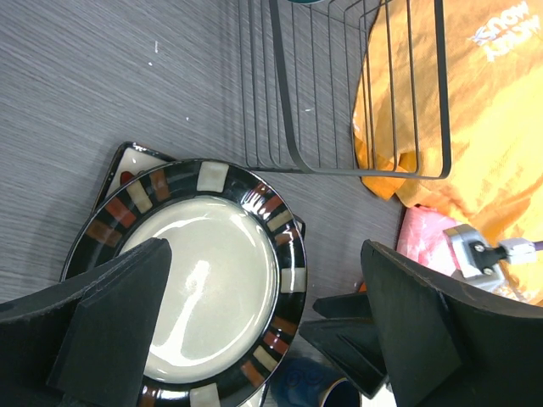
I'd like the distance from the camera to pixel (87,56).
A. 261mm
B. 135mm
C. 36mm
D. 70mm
A
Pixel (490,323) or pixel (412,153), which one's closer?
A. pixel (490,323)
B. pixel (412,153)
A
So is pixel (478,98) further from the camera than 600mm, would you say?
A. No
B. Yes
A
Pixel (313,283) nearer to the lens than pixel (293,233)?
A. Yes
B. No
B
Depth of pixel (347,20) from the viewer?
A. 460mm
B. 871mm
A
